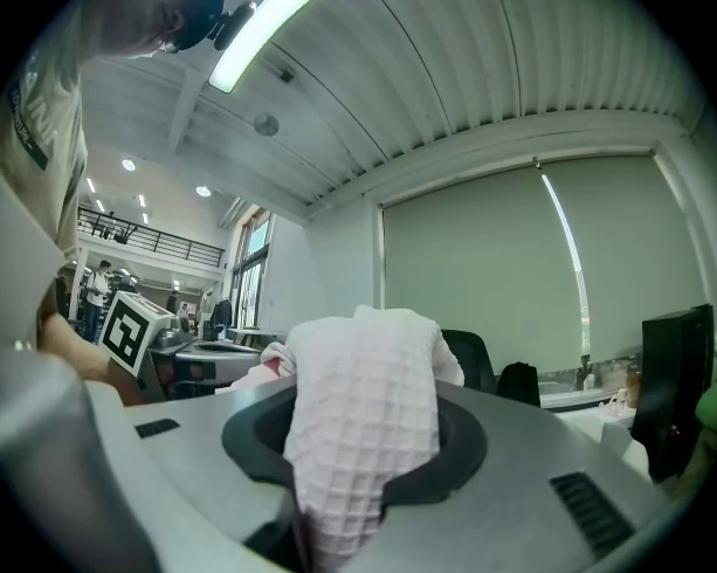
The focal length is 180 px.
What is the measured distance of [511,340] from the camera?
1.09 m

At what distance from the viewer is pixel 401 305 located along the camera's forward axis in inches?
67.06

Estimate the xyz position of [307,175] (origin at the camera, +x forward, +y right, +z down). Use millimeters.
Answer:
(1960, -647, -1395)

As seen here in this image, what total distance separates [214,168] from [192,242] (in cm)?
615.0

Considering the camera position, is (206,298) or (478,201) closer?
(478,201)

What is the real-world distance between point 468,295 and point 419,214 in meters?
0.97

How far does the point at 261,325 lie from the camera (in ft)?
9.88

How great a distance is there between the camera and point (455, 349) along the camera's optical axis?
0.42 meters

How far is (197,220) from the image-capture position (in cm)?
526.8

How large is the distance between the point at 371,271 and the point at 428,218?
81.7 centimetres

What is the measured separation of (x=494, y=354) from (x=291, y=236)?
309.8cm

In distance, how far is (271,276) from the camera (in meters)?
3.04

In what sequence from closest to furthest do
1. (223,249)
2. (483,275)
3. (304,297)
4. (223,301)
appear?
(483,275)
(304,297)
(223,301)
(223,249)

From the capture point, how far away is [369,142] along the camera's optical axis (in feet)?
4.88

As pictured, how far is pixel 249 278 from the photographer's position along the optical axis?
178.31 inches

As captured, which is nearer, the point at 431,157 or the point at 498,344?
the point at 498,344

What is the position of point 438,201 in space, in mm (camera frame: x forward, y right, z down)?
(1636, 825, -874)

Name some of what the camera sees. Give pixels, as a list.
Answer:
- cloth (364, 416)
